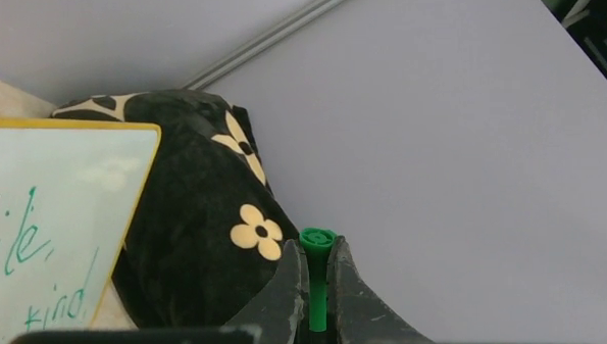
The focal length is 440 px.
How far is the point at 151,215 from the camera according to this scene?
70.7cm

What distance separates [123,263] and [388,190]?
510 millimetres

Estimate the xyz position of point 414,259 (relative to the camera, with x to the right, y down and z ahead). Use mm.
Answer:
(221, 174, 860)

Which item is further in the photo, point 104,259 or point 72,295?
point 104,259

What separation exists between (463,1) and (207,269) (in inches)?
29.06

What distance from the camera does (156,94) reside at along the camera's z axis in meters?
0.800

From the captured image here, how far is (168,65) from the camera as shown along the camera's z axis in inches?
36.51

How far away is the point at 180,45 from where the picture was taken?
0.889 m

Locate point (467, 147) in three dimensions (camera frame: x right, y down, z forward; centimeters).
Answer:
(32.9, -4.8, 87.0)

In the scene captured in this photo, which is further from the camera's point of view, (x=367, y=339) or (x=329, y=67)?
(x=329, y=67)

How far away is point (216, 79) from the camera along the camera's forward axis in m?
1.011

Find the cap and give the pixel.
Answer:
[317, 271]

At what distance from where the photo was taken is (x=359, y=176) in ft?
3.001

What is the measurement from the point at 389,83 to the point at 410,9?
0.166 m

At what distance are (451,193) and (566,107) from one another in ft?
0.897

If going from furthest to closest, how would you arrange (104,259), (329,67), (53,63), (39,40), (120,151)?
(329,67)
(53,63)
(39,40)
(104,259)
(120,151)

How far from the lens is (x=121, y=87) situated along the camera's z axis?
0.913m

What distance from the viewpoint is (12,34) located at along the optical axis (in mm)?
677
